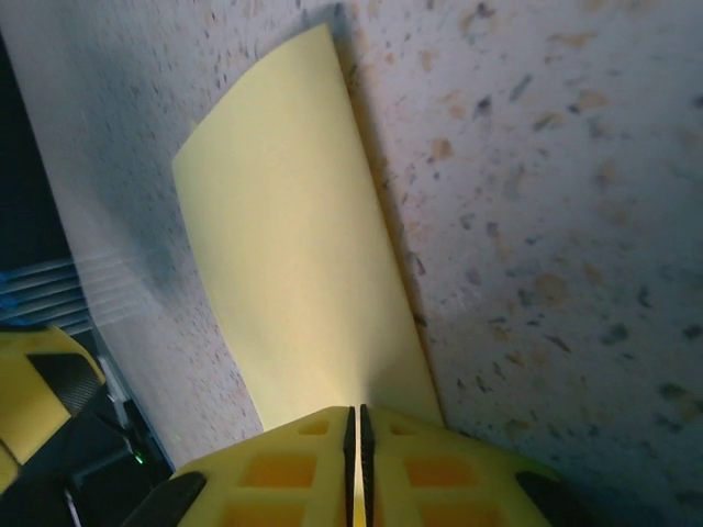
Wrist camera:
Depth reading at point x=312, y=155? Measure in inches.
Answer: It's 3.2 inches away.
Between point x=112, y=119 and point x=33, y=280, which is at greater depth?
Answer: Point x=33, y=280 is deeper.
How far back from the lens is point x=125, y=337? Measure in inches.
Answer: It's about 15.4 inches away.
